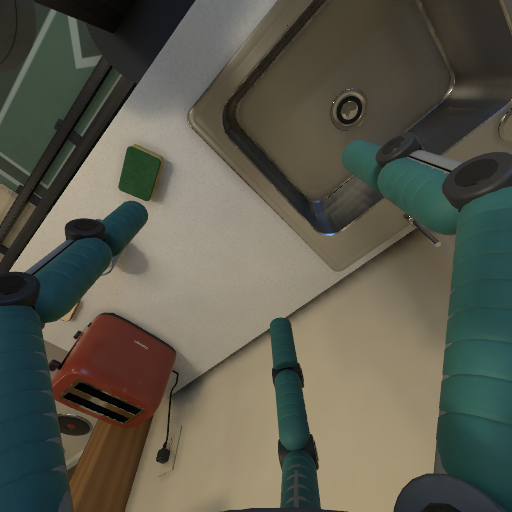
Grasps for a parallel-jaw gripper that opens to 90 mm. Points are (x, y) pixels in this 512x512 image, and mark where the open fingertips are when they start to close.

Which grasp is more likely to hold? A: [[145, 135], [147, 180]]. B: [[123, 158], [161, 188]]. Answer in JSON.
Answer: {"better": "B", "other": "finger_hits_object"}

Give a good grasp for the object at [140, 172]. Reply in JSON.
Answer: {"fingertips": [[121, 163], [163, 181]]}

